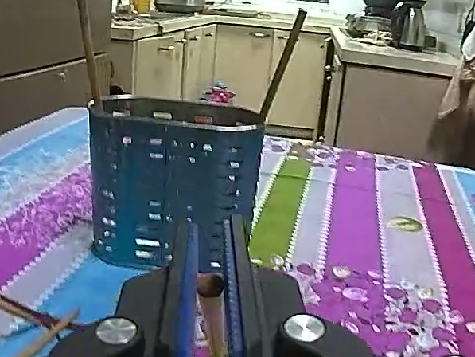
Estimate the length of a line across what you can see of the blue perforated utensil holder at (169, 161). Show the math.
Actual size ≈ 14.2 cm
Edges: (92, 179), (256, 188)
Size in pixels = √((256 - 92)² + (188 - 179)²) = 164 px
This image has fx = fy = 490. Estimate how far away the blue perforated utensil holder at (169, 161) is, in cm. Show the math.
Depth = focal length × actual size / size in pixels = 490 × 14.2 / 164 = 42.4 cm
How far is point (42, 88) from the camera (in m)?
1.170
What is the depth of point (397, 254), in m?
0.465
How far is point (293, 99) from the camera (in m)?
3.253
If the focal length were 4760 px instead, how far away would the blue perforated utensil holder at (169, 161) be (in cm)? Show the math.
Depth = focal length × actual size / size in pixels = 4760 × 14.2 / 164 = 412.1 cm
